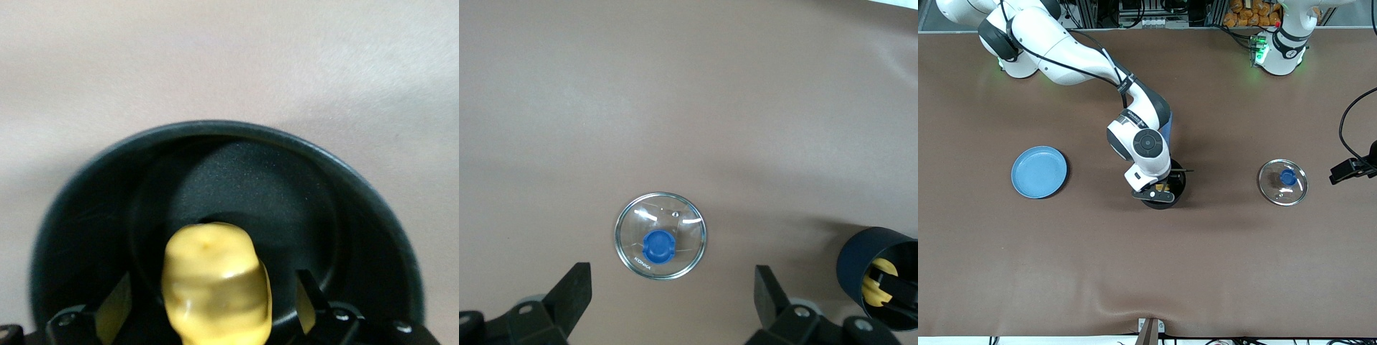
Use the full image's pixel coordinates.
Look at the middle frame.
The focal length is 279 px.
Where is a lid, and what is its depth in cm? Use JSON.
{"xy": [659, 236], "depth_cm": 47.9}
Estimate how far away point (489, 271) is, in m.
0.519
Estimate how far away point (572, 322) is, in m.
0.128
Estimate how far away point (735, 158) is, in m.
0.518
